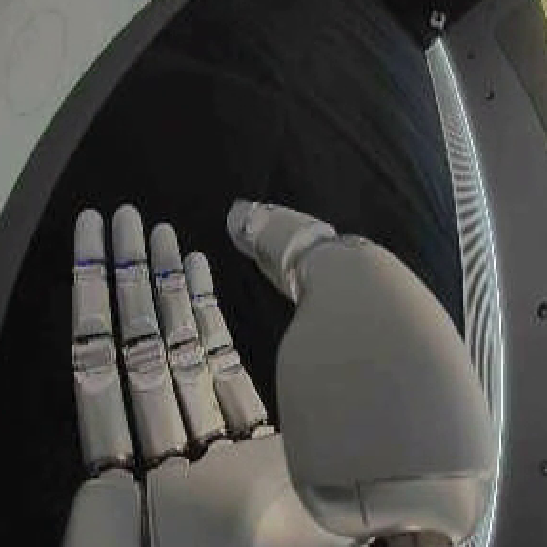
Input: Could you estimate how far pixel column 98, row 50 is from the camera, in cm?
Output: 17.5
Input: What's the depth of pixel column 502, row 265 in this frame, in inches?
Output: 50.2
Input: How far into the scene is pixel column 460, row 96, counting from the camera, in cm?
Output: 172.3
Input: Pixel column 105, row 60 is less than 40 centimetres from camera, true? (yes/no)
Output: yes
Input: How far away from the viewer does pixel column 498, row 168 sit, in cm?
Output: 135.7
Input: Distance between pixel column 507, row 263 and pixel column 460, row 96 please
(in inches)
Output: 51.9
